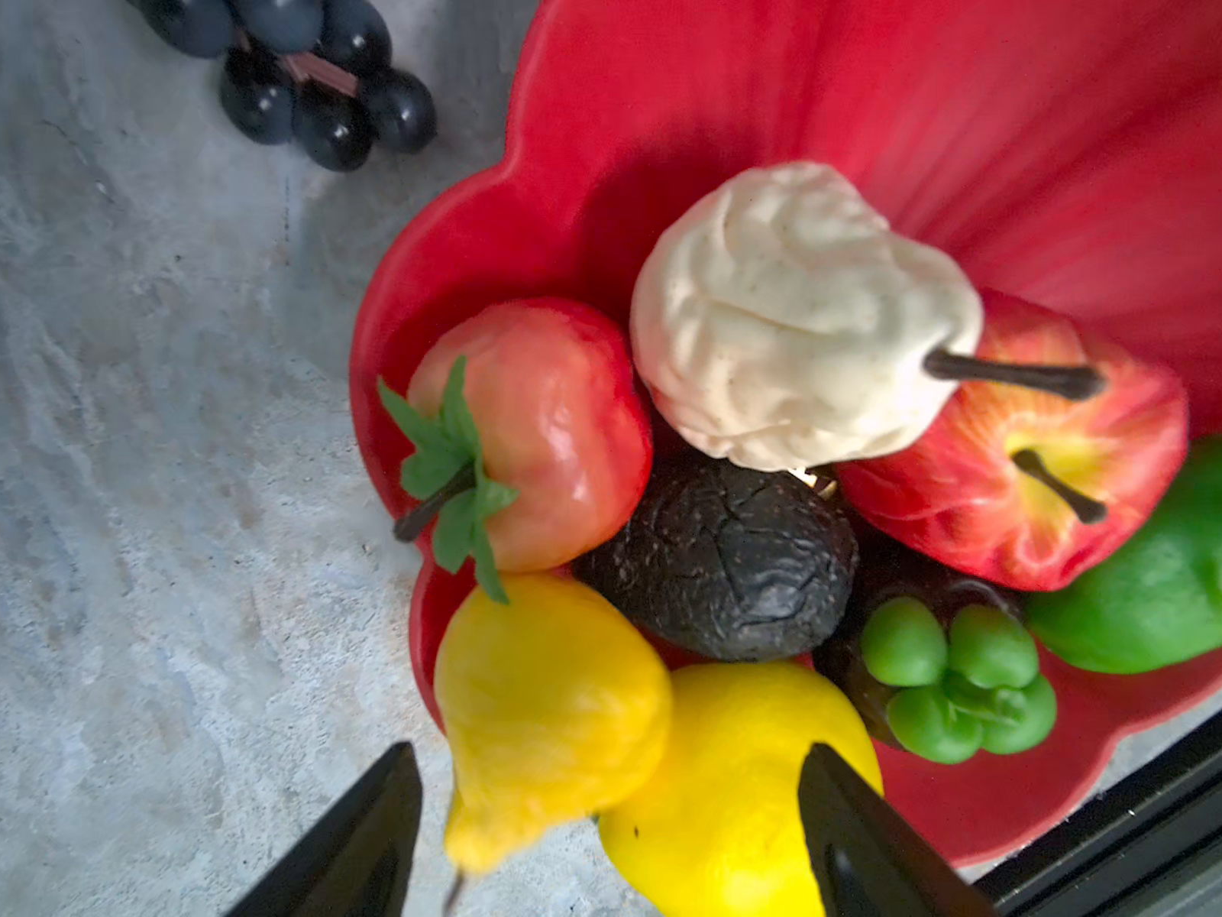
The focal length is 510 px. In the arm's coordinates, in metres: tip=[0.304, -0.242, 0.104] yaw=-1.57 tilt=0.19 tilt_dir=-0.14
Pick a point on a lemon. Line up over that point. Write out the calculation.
Lemon: at (551, 676)
Going straight down, the gripper lands at: (608, 700)
Error right in the picture: about -0.012 m
Error up in the picture: about 0.006 m
Picture right, in the arm's axes = (cos(yaw), sin(yaw)) = (cos(-1.57), sin(-1.57)) = (0.001, -1.000)
Picture up, in the arm's axes = (-sin(yaw), cos(yaw)) = (1.000, 0.001)
Move = error right * picture right + error up * picture up = -0.012 * (0.001, -1.000) + 0.006 * (1.000, 0.001) = (0.006, 0.012) m
Goal = tip + move = (0.304, -0.242) + (0.006, 0.012) = (0.310, -0.230) m
Length of the move = sqrt(0.006^2 + 0.012^2) = 0.013 m
Already lined up (within 0.02 m)? 0.013 < 0.02, so yes
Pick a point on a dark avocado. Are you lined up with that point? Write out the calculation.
Dark avocado: at (728, 562)
Going straight down, the gripper lands at: (608, 700)
Error right in the picture: about 0.031 m
Error up in the picture: about 0.017 m
Picture right, in the arm's axes = (cos(yaw), sin(yaw)) = (cos(-1.57), sin(-1.57)) = (0.001, -1.000)
Picture up, in the arm's axes = (-sin(yaw), cos(yaw)) = (1.000, 0.001)
Move = error right * picture right + error up * picture up = 0.031 * (0.001, -1.000) + 0.017 * (1.000, 0.001) = (0.017, -0.031) m
Goal = tip + move = (0.304, -0.242) + (0.017, -0.031) = (0.321, -0.273) m
Length of the move = sqrt(0.017^2 + (-0.031)^2) = 0.035 m
Lined up (within 0.02 m)? 0.035 >= 0.02, so no
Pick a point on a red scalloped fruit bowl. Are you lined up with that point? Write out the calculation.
Red scalloped fruit bowl: at (1090, 144)
Going straight down, the gripper lands at: (608, 700)
Error right in the picture: about 0.123 m
Error up in the picture: about 0.112 m
Picture right, in the arm's axes = (cos(yaw), sin(yaw)) = (cos(-1.57), sin(-1.57)) = (0.001, -1.000)
Picture up, in the arm's axes = (-sin(yaw), cos(yaw)) = (1.000, 0.001)
Move = error right * picture right + error up * picture up = 0.123 * (0.001, -1.000) + 0.112 * (1.000, 0.001) = (0.112, -0.123) m
Goal = tip + move = (0.304, -0.242) + (0.112, -0.123) = (0.416, -0.365) m
Length of the move = sqrt(0.112^2 + (-0.123)^2) = 0.166 m
Lined up (within 0.02 m)? 0.166 >= 0.02, so no
